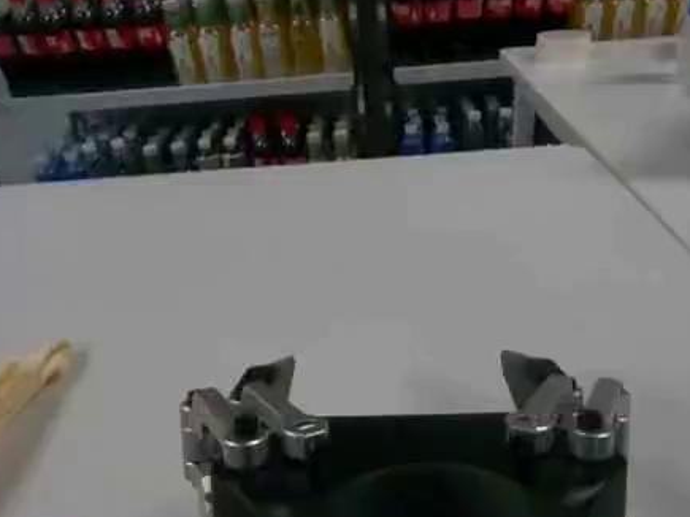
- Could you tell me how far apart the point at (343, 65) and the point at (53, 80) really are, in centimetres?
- 71.3 cm
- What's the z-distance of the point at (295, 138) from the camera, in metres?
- 1.354 m
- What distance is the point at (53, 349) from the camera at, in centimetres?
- 35.1 cm
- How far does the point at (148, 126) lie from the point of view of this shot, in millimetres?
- 1528 mm
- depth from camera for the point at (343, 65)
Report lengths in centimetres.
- 126.8 cm
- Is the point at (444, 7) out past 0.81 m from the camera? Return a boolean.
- true
